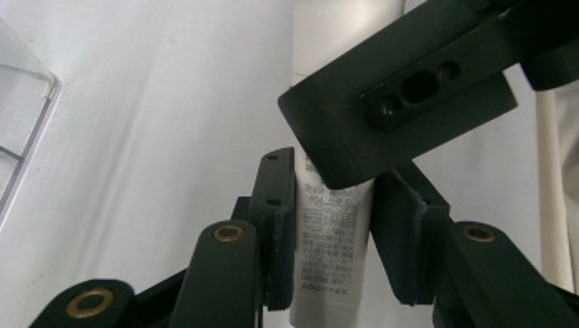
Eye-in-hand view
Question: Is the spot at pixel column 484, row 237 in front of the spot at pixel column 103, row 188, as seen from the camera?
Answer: Yep

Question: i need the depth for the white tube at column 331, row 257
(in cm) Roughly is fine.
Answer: 10 cm

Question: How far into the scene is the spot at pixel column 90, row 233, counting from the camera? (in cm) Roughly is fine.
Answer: 15 cm

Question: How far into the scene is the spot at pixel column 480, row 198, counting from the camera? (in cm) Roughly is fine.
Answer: 18 cm

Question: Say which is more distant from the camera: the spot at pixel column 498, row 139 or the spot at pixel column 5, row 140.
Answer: The spot at pixel column 498, row 139

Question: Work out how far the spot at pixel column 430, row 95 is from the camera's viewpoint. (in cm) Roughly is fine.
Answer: 6 cm

